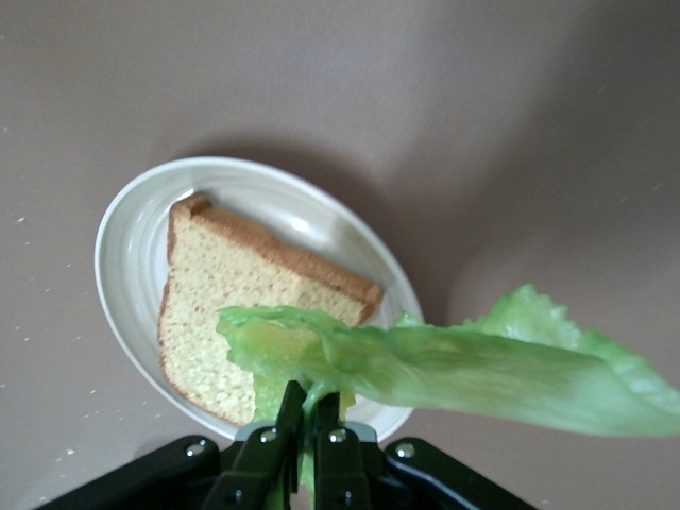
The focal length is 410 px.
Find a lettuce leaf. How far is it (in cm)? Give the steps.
Location: (521, 363)
Edge pixels: (218, 331), (650, 367)
Size in the image = √((650 − 218)² + (367 − 331)²) = 433 px
True size ≈ 14.5 cm
Distance from the camera = focal length × true size / size in the image = 410 × 14.5 / 433 = 13.7 cm
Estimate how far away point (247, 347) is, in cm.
13.7
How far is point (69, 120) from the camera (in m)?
0.232
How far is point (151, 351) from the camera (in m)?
0.276
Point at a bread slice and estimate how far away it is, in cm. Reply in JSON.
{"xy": [227, 260], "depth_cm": 21.4}
